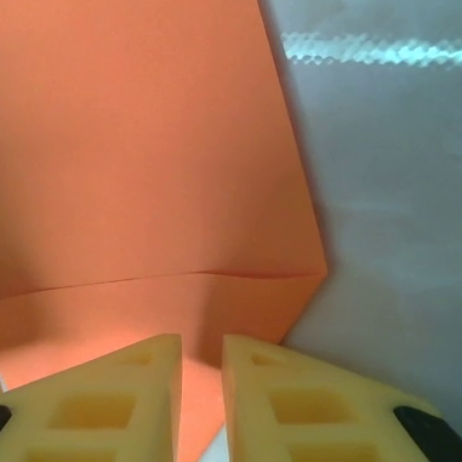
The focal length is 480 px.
Is the gripper pointing at the paper located at (x=104, y=98) tightly enough, meaning within 0.02 metres?
No.
How far forward, along the gripper's axis, is the paper located at (x=104, y=98) from the tips of the jaws? Measure in m. Reply in plain English.
Ignoring sideways offset, the paper located at (x=104, y=98) is ahead of the fingertips along the gripper's pointing direction by 0.020 metres.
